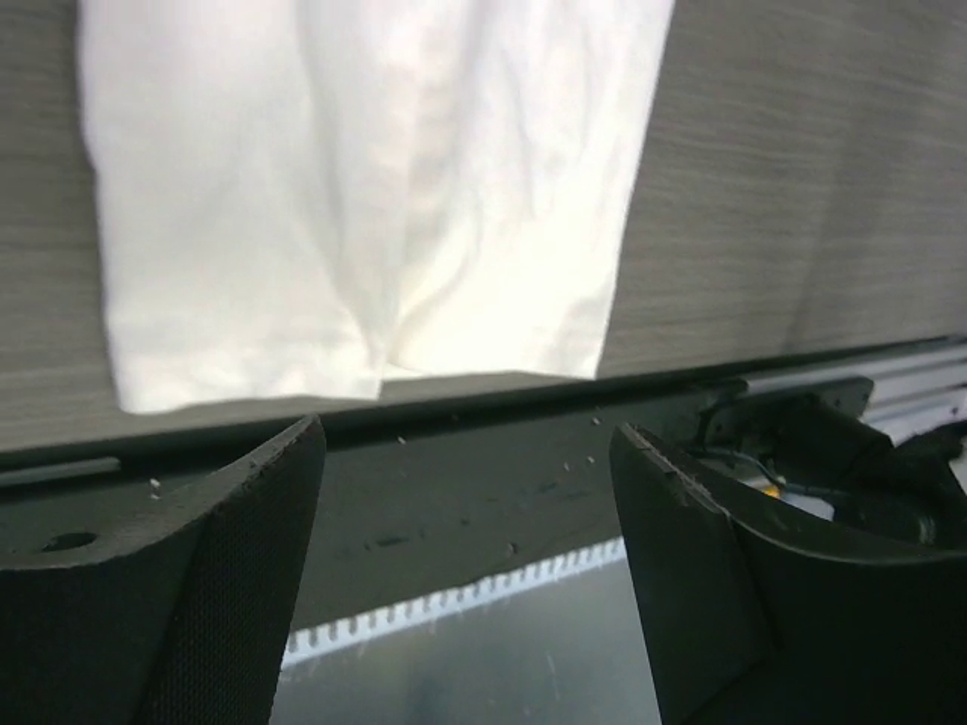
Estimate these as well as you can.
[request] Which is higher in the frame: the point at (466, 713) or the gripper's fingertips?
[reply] In the frame, the gripper's fingertips appear higher than the point at (466, 713).
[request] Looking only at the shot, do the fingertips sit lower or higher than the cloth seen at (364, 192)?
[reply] The fingertips are lower in the shot.
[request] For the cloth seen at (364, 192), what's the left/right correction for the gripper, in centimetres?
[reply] Centering the tool tip on the cloth seen at (364, 192) calls for a sideways translation of 4.3 centimetres to the left.
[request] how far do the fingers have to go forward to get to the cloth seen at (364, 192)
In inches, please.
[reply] The along-axis distance from the fingertips to the cloth seen at (364, 192) works out to 4.7 inches.
